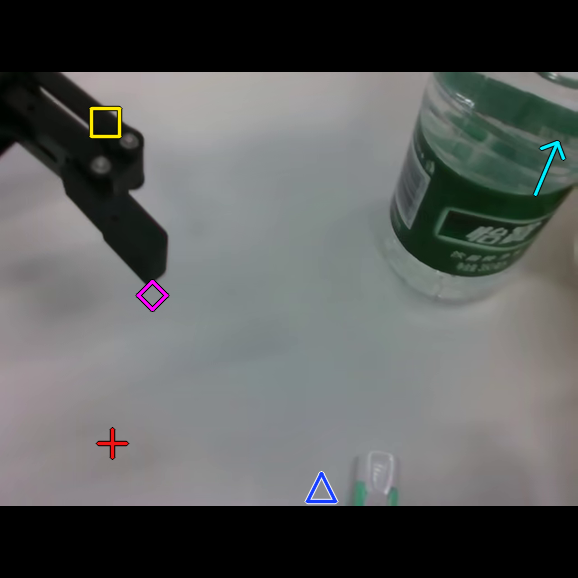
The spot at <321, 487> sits twenty centimetres from the camera.
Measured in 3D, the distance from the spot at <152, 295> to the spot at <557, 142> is seventeen centimetres.
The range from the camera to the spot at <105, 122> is fourteen centimetres.
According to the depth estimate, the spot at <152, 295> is twenty-four centimetres from the camera.
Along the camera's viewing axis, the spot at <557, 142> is fifteen centimetres out.
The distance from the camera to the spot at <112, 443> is twenty-one centimetres.
